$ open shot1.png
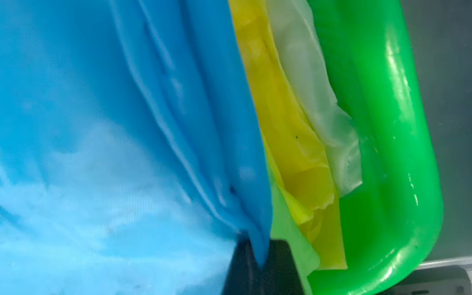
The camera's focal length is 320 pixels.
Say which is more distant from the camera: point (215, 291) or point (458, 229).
Point (458, 229)
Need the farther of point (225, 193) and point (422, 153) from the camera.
Point (422, 153)
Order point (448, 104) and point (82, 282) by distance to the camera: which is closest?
Point (82, 282)
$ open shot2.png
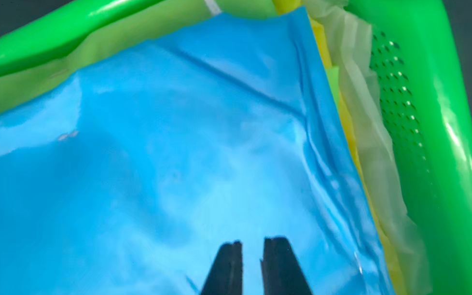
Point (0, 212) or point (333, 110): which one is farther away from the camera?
Point (0, 212)
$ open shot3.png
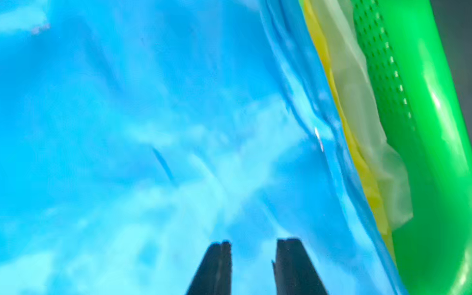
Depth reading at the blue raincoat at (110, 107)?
5.7 in
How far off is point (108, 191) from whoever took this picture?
6.2 in
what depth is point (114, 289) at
7.0 in
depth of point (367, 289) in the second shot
5.3 in
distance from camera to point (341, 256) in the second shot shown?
5.2 in
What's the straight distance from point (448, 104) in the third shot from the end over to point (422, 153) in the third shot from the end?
4.9 in
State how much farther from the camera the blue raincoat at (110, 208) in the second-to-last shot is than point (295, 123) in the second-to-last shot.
1.2 in
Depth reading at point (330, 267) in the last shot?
6.0 in
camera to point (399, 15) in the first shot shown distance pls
3.6 in
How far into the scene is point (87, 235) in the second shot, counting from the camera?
6.1 in
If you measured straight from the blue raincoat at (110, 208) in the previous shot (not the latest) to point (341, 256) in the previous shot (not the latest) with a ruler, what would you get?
3.8 in
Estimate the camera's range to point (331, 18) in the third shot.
6.6 in
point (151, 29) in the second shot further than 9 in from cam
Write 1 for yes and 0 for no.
0
